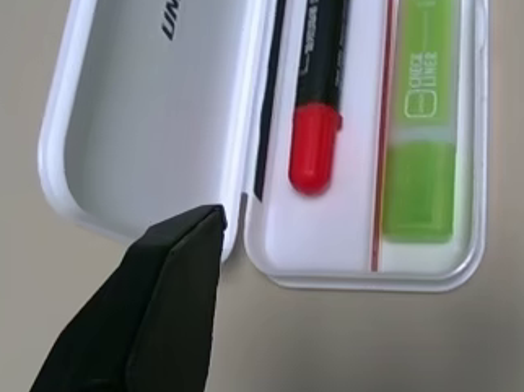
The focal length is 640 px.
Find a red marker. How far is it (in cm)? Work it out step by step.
Pixel: (318, 119)
Opposite edges: (301, 51), (343, 55)
Apparent span = √((343 − 301)² + (55 − 51)²) = 42 px
Actual span ≈ 1.7 cm
Depth = focal length × actual span / apparent span = 640 × 1.7 / 42 = 25.9 cm
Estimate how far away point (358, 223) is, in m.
0.242
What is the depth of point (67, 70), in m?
0.169
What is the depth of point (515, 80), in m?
0.250
